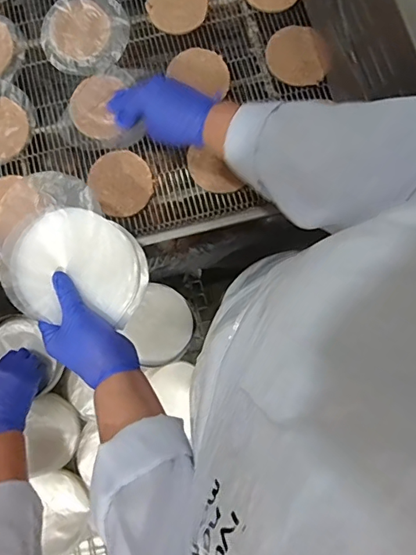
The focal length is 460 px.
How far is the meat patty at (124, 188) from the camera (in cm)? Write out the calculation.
Endpoints: (120, 150), (120, 219)
Actual size ~ 8.8 cm
Apparent size = 219 - 150 = 69 px
Depth = focal length * actual size / apparent size = 460 * 8.8 / 69 = 58.7 cm
